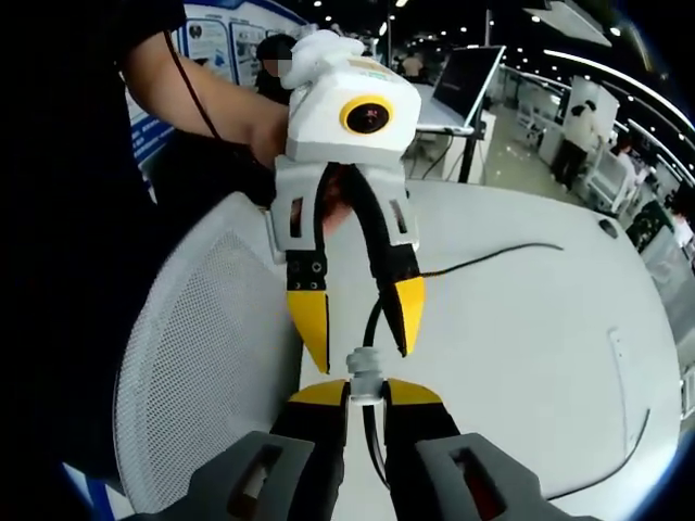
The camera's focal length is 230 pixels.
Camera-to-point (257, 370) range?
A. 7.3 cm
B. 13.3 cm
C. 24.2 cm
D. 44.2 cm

C

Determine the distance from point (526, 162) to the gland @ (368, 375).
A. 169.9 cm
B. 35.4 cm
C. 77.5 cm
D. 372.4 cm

D

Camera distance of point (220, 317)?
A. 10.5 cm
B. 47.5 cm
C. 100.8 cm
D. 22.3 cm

D

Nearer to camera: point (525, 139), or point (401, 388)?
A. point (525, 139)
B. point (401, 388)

B

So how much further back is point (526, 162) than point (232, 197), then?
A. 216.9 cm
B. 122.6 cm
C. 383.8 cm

A

